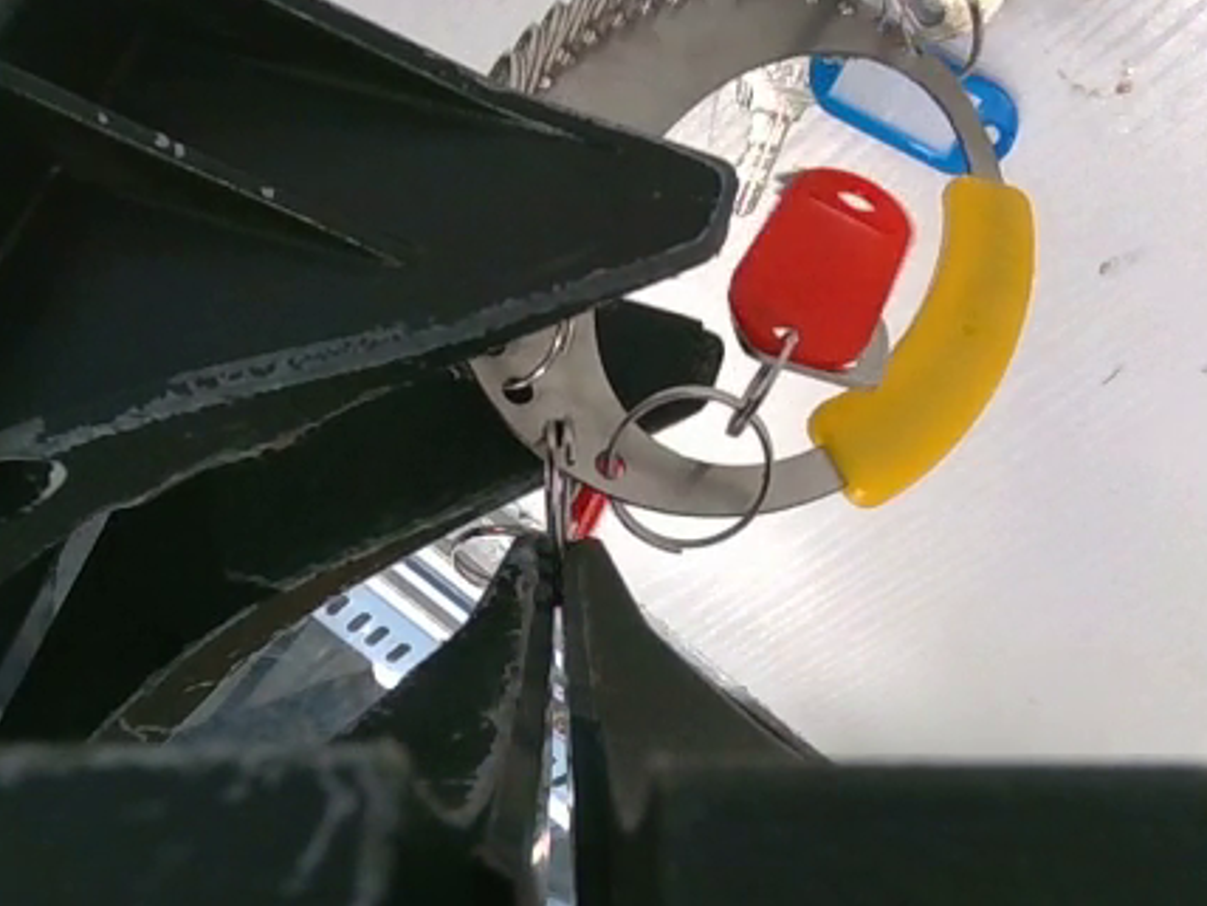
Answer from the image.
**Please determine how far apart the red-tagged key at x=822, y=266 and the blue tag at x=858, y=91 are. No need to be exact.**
The blue tag at x=858, y=91 lies at a distance from the red-tagged key at x=822, y=266 of about 102 millimetres.

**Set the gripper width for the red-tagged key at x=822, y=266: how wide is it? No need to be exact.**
The red-tagged key at x=822, y=266 is approximately 21 millimetres in width.

